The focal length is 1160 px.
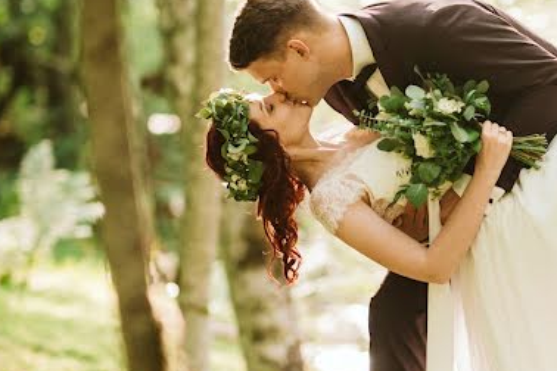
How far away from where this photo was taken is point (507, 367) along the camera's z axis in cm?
386

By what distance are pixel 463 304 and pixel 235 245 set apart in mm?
4121

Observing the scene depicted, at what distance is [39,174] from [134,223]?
9.60 meters

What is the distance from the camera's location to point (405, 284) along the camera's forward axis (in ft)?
14.0

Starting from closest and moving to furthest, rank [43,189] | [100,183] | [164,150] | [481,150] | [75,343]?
[100,183], [481,150], [75,343], [43,189], [164,150]

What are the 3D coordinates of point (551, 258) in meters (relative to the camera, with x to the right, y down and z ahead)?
(0.92, 0.25, 3.83)

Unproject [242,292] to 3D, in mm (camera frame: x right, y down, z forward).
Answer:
(-243, 732, 7983)

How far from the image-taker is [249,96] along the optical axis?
4.19 meters

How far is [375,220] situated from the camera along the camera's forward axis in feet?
12.5

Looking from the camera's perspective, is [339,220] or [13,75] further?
[13,75]

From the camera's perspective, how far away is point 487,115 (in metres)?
3.90

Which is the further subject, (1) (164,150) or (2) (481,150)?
(1) (164,150)

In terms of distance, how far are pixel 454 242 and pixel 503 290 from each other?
277 mm

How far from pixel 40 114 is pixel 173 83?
38.5 ft

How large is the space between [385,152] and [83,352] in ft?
19.7

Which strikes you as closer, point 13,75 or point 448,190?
point 448,190

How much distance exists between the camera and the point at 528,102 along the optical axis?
3.99 meters

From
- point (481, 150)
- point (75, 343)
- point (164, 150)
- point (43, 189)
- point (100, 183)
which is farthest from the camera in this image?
point (164, 150)

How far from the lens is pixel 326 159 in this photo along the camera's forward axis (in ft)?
13.5

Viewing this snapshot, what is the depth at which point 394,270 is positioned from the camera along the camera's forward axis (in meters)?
3.88

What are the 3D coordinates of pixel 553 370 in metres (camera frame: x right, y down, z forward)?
(0.92, 0.62, 3.79)

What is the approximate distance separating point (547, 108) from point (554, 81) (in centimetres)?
10

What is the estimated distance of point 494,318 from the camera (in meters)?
3.91
